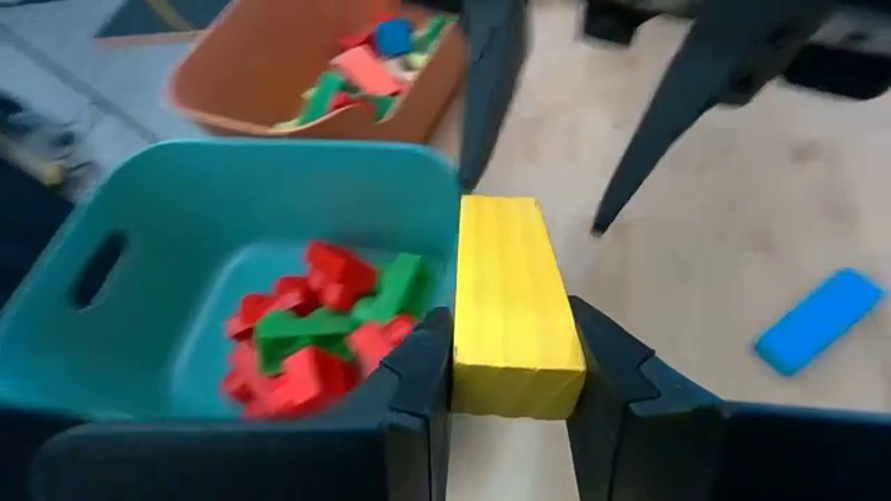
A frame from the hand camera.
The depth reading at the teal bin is 36.7 cm.
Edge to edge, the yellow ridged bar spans 2.3 cm.
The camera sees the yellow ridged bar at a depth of 7.5 cm.
